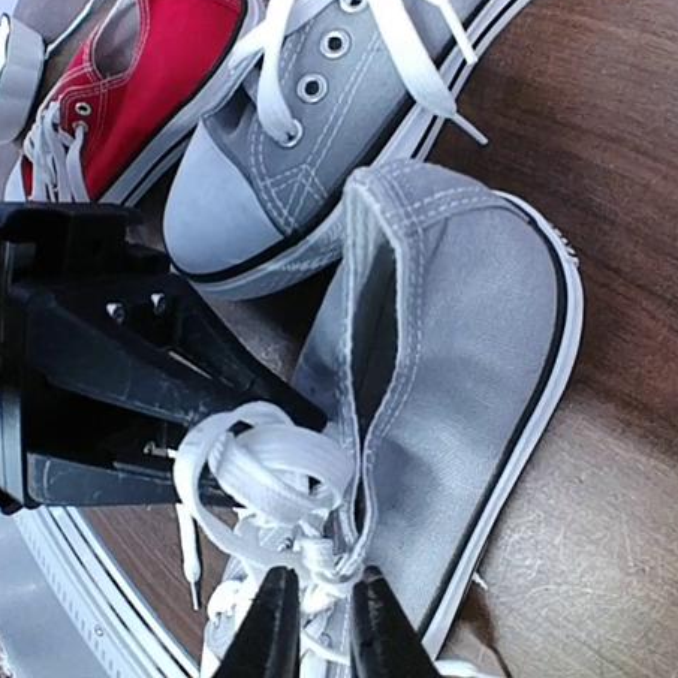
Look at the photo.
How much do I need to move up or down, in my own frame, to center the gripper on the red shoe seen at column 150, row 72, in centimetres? 10.6 cm up
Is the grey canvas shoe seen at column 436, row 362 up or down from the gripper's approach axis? up
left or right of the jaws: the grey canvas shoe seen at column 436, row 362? right
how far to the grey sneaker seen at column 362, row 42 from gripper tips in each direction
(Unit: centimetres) 1.2 cm right, 10.7 cm up, 9.6 cm forward
